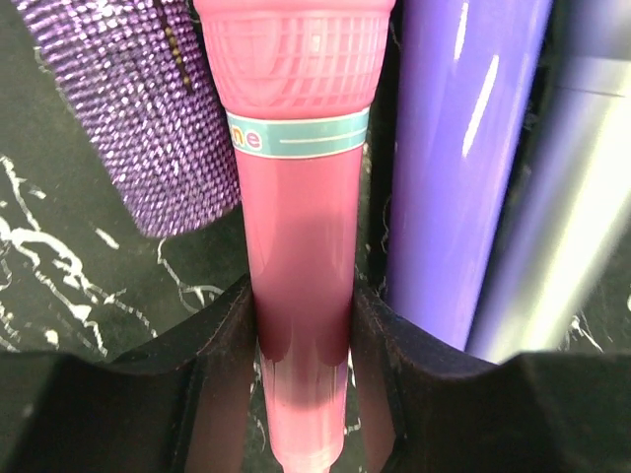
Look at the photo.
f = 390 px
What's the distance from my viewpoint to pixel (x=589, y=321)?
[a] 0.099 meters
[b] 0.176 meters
[b] 0.176 meters

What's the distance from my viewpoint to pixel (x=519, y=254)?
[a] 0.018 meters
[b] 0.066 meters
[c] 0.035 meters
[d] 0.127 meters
[d] 0.127 meters

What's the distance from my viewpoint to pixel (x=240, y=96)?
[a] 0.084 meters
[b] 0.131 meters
[a] 0.084 meters

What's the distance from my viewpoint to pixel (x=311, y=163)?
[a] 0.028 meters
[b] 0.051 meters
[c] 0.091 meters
[c] 0.091 meters

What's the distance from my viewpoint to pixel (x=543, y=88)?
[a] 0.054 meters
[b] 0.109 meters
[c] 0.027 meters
[b] 0.109 meters

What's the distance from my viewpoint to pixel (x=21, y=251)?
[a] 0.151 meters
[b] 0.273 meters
[a] 0.151 meters

